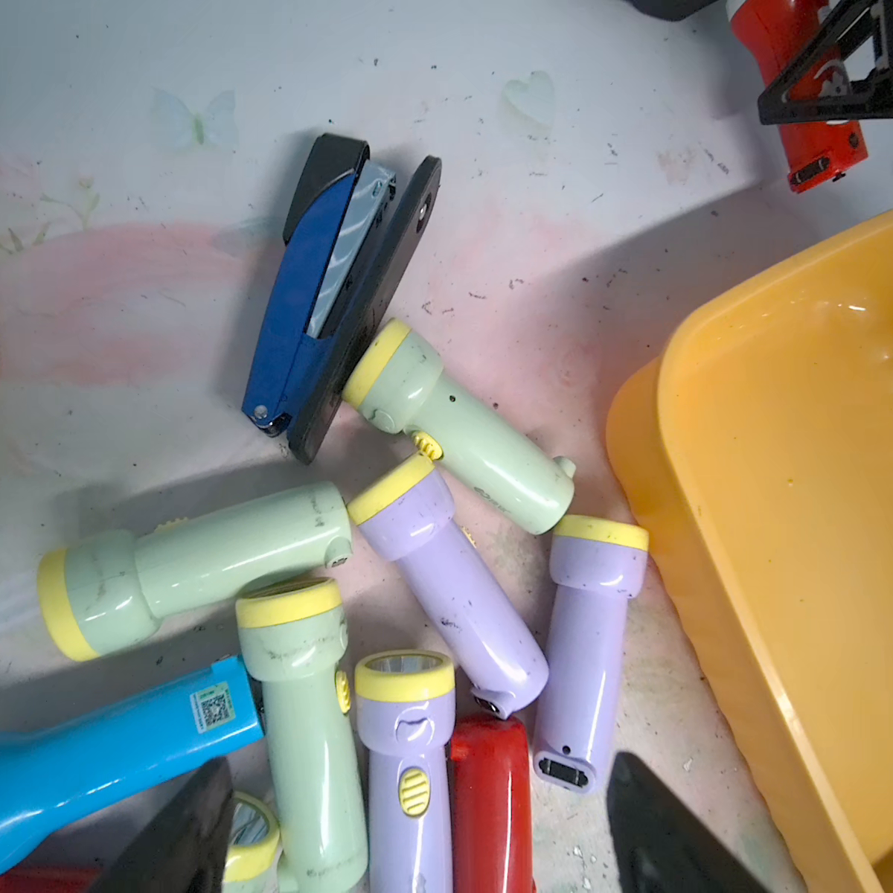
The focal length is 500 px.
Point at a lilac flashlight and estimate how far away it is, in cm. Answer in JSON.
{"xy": [597, 550], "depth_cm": 23.8}
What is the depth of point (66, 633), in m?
0.188
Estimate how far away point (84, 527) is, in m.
0.231
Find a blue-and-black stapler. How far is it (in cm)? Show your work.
Position in the image: (349, 255)
Endpoints: (288, 436), (375, 162)
Apparent span = √((375 − 288)² + (436 − 162)²) = 287 px
True span ≈ 14.0 cm
Distance = focal length × true span ÷ apparent span = 500 × 14.0 ÷ 287 = 24.4 cm
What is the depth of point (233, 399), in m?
0.250
